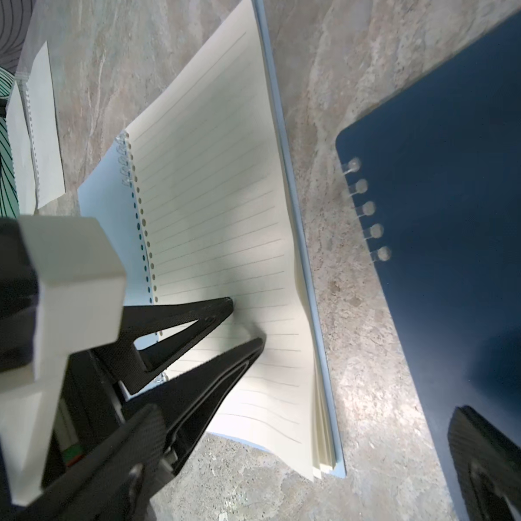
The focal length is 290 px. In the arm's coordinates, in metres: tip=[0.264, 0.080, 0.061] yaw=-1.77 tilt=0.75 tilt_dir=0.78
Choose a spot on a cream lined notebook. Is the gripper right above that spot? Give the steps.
Cream lined notebook: at (212, 199)
Where the gripper would land: (376, 362)
Error right in the image ~ -0.123 m
Error up in the image ~ 0.080 m
Image right, in the arm's axes = (cos(yaw), sin(yaw)) = (cos(-1.77), sin(-1.77)) = (-0.198, -0.980)
Image up, in the arm's axes = (-sin(yaw), cos(yaw)) = (0.980, -0.198)
Move = error right * image right + error up * image up = -0.123 * (-0.198, -0.980) + 0.080 * (0.980, -0.198) = (0.103, 0.105) m
New position = tip + move = (0.264, 0.080) + (0.103, 0.105) = (0.367, 0.185) m
Distance to move = sqrt(0.103**2 + 0.105**2) = 0.147 m
Lined up (within 0.02 m)? 0.147 >= 0.02, so no
